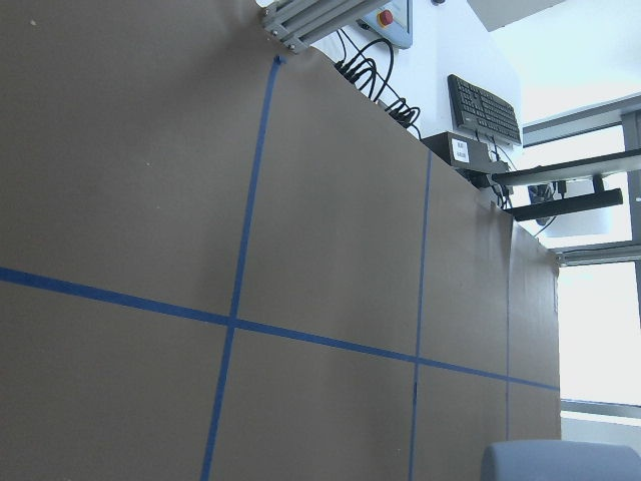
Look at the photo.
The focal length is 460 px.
Measured from the camera, the farther of point (527,256) and point (129,299) is point (527,256).
Between point (210,187) and point (306,137), the one more in the foreground is point (210,187).
Along the optical axis, point (285,267) is offset behind point (106,38) by 14 cm.
